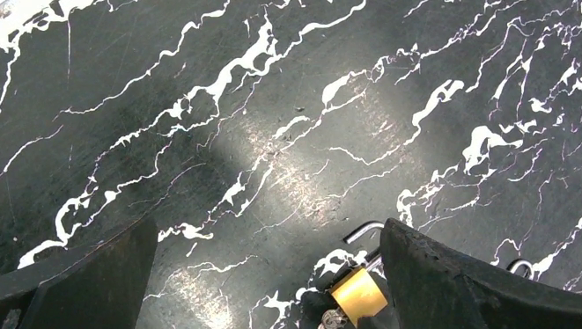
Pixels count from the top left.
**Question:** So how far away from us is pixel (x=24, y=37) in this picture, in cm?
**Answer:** 21.9cm

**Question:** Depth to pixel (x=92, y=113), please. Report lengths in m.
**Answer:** 0.232m

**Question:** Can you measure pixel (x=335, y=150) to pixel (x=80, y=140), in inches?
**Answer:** 6.7in

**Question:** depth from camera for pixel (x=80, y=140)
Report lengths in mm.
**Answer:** 231mm

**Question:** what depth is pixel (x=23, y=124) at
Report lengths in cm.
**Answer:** 22.2cm

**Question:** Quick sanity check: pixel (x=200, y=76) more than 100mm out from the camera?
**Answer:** yes

